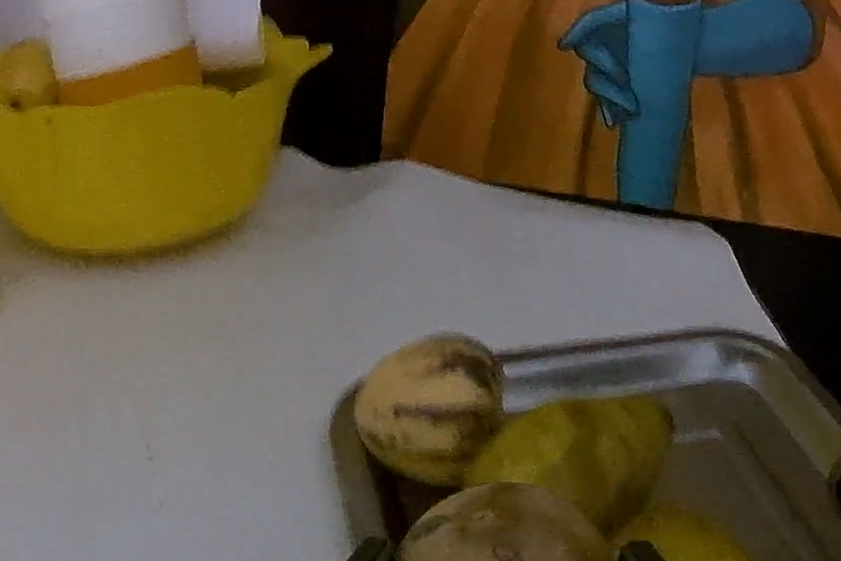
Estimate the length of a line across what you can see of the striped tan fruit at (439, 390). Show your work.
Physical size ~ 5.3 cm
Opposite edges: (387, 468), (474, 340)
Size in pixels = sqrt((474 - 387)**2 + (468 - 340)**2) = 155 px
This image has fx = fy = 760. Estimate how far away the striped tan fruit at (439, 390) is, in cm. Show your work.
Depth = focal length * physical size / size in pixels = 760 * 5.3 / 155 = 26.0 cm
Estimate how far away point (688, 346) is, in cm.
33.3
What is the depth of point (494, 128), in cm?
72.7
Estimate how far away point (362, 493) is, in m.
0.249
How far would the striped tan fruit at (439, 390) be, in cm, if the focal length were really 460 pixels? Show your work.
Depth = focal length * physical size / size in pixels = 460 * 5.3 / 155 = 15.7 cm
